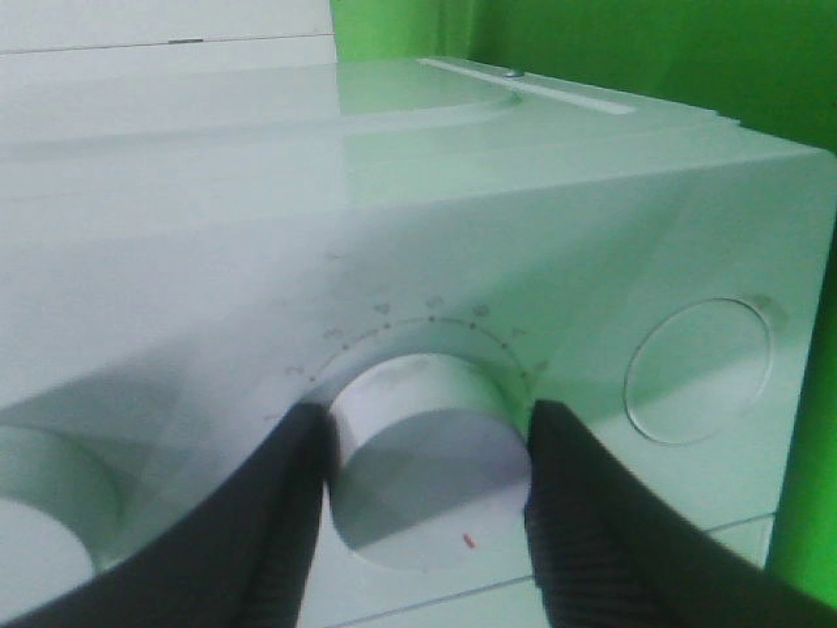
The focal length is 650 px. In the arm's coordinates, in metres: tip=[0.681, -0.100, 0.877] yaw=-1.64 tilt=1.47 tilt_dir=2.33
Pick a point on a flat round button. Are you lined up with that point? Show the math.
Flat round button: at (700, 373)
Going straight down, the gripper lands at: (421, 460)
Error right in the image: about -0.009 m (as if seen from straight overhead; perspective puts the point's pixel right of the landing spot)
Error up in the image: about -0.004 m
Image right, in the arm's axes = (cos(yaw), sin(yaw)) = (cos(-1.64), sin(-1.64)) = (-0.069, -0.998)
Image up, in the arm's axes = (-sin(yaw), cos(yaw)) = (0.998, -0.069)
Move = error right * image right + error up * image up = -0.009 * (-0.069, -0.998) + (-0.004) * (0.998, -0.069) = (-0.003, 0.009) m
New position = tip + move = (0.681, -0.100) + (-0.003, 0.009) = (0.678, -0.091) m
Distance to move = sqrt((-0.003)^2 + 0.009^2) = 0.009 m
Lined up (within 0.02 m)? 0.009 < 0.02, so yes
